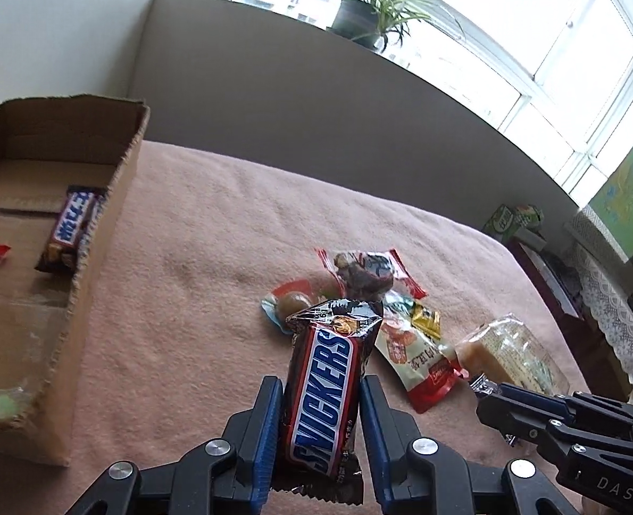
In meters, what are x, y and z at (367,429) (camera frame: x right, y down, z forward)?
(0.016, 0.053, 0.091)

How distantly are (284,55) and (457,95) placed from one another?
1.212 m

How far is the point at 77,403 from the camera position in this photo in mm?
116

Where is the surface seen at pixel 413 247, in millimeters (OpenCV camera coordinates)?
(108, -13, 359)

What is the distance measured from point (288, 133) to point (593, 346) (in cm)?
148.0

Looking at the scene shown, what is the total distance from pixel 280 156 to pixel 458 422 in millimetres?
704

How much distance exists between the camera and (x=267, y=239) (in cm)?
26.3

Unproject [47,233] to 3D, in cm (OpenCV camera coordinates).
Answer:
(-18.4, -2.4, 16.9)

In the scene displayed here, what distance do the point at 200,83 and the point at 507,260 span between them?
70.7cm

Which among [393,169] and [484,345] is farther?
[393,169]

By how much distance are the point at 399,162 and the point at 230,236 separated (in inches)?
26.92

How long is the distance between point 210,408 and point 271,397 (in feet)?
0.229

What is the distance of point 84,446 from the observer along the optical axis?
10.4 cm

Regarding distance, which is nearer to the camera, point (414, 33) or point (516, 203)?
point (516, 203)

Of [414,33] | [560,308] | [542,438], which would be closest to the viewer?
[542,438]

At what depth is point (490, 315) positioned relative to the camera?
0.326 meters

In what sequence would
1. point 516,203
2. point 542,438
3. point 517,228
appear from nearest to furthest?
point 542,438
point 517,228
point 516,203

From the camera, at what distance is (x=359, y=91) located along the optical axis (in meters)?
0.690

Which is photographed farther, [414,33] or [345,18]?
[414,33]

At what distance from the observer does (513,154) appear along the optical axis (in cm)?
83.0

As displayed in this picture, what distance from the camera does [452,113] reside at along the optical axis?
2.433 ft

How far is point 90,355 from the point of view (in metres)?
0.137

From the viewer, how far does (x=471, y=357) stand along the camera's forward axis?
238 millimetres
